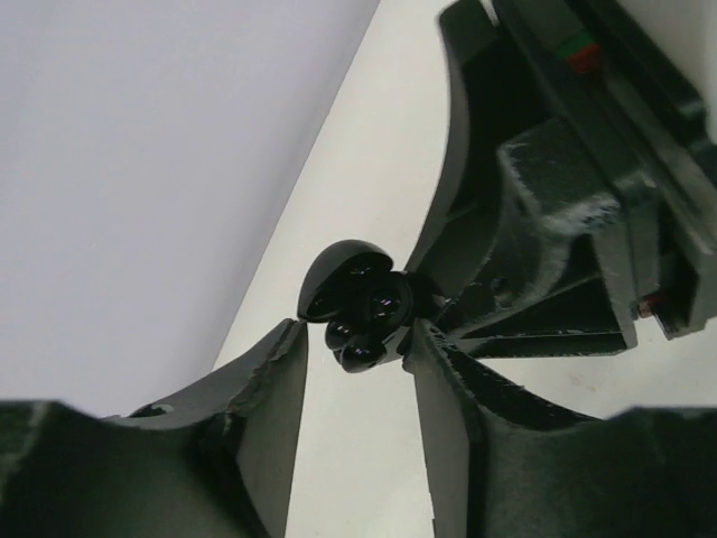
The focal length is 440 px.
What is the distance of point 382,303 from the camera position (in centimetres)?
15.6

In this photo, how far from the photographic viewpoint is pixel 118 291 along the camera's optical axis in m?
0.633

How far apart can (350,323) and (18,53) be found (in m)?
0.540

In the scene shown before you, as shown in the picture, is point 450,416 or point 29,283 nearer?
point 450,416

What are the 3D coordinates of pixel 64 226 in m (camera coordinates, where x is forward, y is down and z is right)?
(0.560, -0.060, -0.380)

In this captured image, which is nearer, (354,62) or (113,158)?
(113,158)

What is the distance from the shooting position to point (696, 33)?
0.064m

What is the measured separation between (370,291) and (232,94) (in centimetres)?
54.6

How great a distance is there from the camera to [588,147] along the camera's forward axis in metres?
0.073

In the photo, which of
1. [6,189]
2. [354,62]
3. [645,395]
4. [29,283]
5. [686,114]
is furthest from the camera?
[354,62]

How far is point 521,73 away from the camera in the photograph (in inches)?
3.93

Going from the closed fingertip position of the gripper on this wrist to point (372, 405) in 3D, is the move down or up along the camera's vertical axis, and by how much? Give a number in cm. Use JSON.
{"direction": "down", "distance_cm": 12.5}

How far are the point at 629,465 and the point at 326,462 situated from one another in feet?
1.711

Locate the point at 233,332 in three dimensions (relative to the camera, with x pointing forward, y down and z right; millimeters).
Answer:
(721, 97, -206)

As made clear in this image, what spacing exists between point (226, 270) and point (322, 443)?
332 mm

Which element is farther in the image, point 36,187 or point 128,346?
point 128,346

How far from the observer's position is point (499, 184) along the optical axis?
129 mm

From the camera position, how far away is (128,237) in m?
0.609

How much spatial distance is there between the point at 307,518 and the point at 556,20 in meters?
0.551

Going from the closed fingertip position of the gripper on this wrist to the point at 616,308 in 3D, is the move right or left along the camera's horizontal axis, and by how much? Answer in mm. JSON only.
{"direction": "right", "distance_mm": 61}

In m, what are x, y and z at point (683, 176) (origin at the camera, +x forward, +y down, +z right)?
(0.071, -0.016, 0.053)

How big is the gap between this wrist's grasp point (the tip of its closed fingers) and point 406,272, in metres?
0.026

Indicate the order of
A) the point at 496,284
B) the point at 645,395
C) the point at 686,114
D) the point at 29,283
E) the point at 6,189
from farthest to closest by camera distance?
1. the point at 29,283
2. the point at 6,189
3. the point at 645,395
4. the point at 496,284
5. the point at 686,114

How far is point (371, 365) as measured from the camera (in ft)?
0.501

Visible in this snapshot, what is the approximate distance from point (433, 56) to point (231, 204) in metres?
0.356

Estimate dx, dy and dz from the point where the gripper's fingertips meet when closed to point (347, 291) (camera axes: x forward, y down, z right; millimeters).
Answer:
(11, -11, -4)

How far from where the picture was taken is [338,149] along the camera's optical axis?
2.058ft
